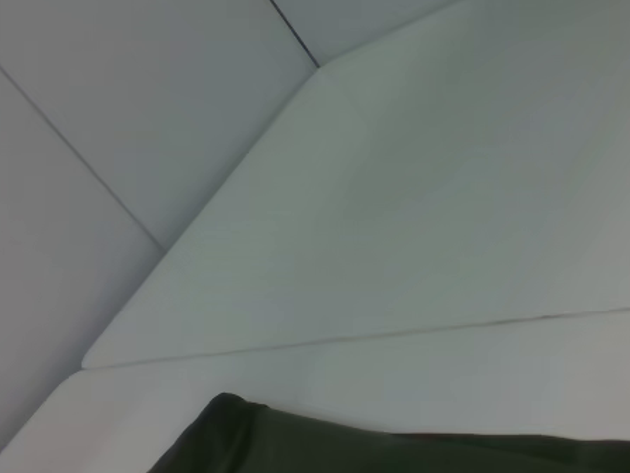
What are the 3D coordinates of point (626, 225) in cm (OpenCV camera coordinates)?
(18.3, -0.6, 50.7)

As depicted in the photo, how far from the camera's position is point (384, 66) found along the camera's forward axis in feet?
3.432

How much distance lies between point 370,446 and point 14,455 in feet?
1.608

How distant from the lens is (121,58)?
40.85 inches

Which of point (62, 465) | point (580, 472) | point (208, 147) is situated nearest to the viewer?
point (580, 472)

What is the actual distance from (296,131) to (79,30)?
0.287m

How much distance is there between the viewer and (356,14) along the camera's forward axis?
1.134 metres

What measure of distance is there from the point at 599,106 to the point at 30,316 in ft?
2.057

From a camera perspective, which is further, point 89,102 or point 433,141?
point 89,102

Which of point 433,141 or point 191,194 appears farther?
point 191,194

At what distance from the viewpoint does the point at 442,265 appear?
601mm

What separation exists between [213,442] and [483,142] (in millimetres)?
325

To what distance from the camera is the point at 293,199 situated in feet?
2.927

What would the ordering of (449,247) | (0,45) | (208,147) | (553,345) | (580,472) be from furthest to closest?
(208,147) > (0,45) > (449,247) > (553,345) > (580,472)

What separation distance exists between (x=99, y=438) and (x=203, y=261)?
23.7 centimetres

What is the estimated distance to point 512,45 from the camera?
0.834 meters

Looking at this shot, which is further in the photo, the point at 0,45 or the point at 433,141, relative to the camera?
the point at 0,45

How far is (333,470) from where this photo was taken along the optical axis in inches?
19.65

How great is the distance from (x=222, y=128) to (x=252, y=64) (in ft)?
0.352

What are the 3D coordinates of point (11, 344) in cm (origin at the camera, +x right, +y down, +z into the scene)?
(-32.3, 11.4, 91.5)

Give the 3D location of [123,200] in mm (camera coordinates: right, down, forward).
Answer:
(-231, -43, 1024)

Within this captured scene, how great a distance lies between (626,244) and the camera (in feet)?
1.622

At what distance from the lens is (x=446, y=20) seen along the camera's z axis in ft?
3.380
